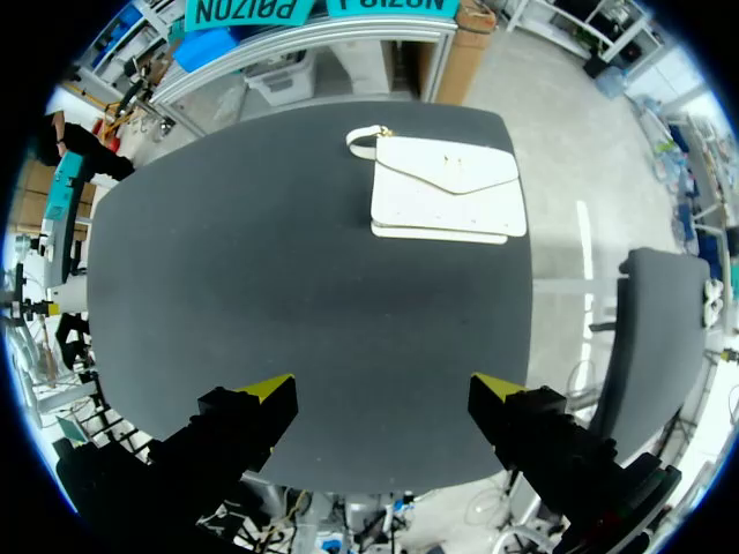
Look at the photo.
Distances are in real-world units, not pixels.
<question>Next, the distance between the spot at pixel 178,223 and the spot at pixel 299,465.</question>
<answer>~49.7 cm</answer>
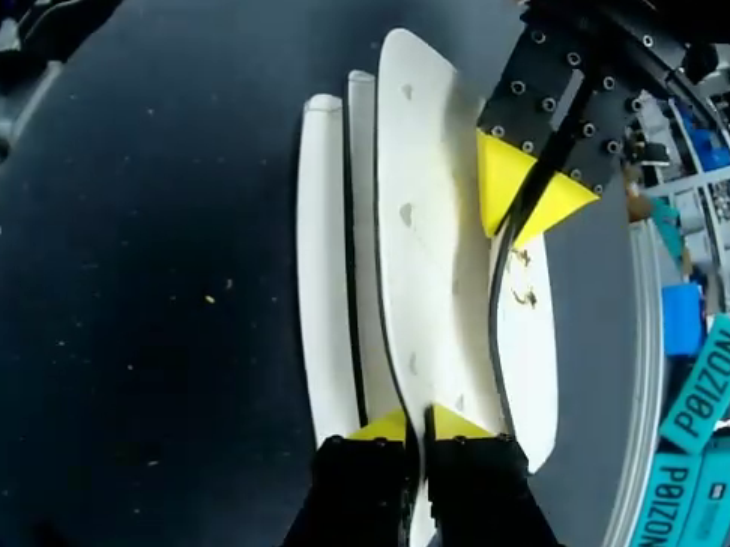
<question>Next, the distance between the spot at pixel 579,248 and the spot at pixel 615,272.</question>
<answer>~12.6 cm</answer>
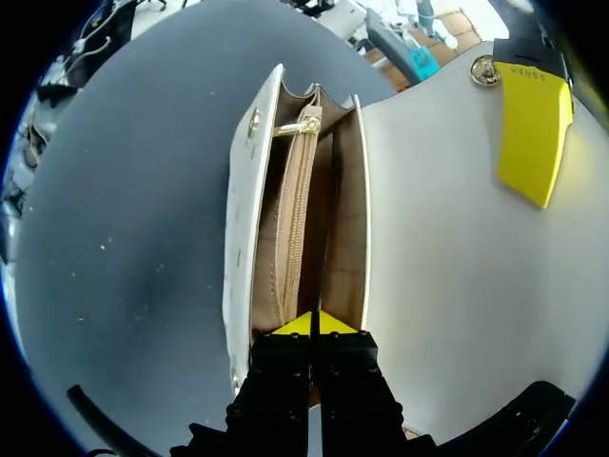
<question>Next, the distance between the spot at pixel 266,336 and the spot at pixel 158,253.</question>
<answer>~12.9 cm</answer>
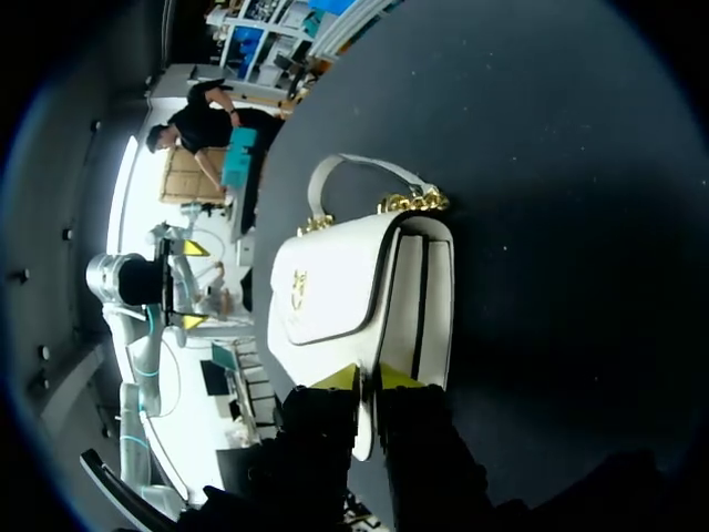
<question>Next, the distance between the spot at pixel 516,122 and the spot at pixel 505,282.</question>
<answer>~9.2 cm</answer>
